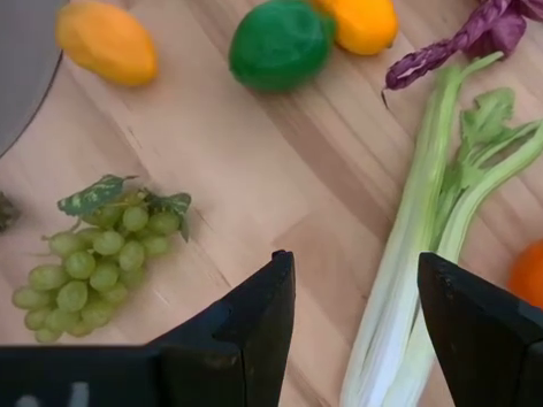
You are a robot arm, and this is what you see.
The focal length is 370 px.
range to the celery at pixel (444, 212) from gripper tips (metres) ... 0.200
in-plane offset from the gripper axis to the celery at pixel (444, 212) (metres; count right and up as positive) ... (0.083, -0.053)
